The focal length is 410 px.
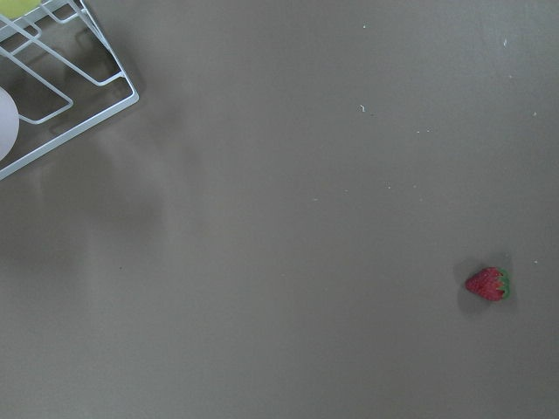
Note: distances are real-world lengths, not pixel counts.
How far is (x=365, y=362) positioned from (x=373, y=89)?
0.885 ft

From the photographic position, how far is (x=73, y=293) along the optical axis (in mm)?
392

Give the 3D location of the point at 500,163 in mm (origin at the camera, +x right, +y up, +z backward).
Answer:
(221, 48, -407)

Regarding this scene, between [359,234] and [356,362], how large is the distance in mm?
123

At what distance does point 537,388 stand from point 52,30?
0.596m

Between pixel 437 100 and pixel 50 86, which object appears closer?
pixel 50 86

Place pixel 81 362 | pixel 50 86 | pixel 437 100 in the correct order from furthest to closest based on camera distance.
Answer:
pixel 437 100
pixel 81 362
pixel 50 86

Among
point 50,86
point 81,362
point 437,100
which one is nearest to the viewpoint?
point 50,86

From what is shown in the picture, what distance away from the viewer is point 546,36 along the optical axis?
0.418 meters

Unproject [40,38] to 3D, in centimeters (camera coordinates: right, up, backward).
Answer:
(-24.3, 17.6, -41.0)

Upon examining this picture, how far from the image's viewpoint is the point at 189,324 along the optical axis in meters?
0.390

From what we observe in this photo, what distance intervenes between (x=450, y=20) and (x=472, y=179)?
0.547 feet

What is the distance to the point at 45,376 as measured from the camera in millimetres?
385

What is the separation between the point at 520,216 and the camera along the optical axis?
0.402 m

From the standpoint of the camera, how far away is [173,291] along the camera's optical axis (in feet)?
1.288

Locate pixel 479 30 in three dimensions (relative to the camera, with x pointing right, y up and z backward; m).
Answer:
(0.205, 0.188, -0.418)

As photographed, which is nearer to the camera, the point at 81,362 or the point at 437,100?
the point at 81,362

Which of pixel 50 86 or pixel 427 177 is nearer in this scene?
pixel 50 86

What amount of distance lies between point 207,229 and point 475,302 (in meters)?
0.271

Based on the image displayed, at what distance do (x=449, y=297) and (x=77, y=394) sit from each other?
1.208 feet

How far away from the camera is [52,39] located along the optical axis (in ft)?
1.342

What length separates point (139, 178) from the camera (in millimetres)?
401

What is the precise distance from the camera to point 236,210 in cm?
40.0
